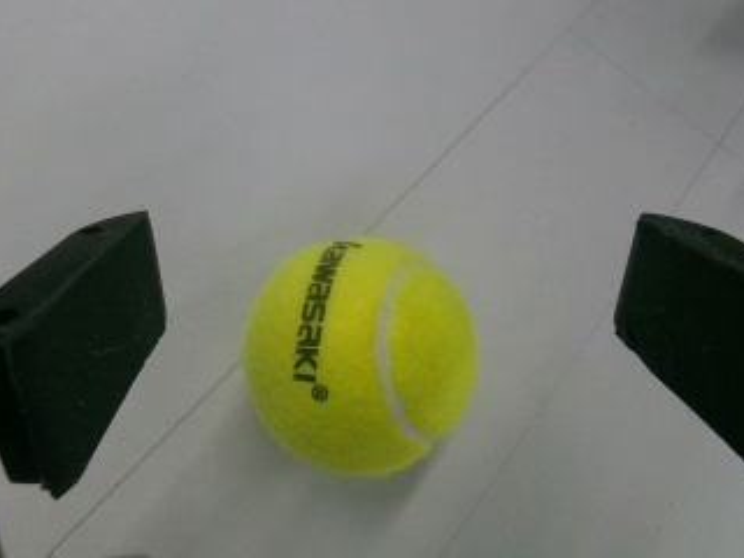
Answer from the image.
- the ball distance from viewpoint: 117 millimetres
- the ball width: 60 millimetres
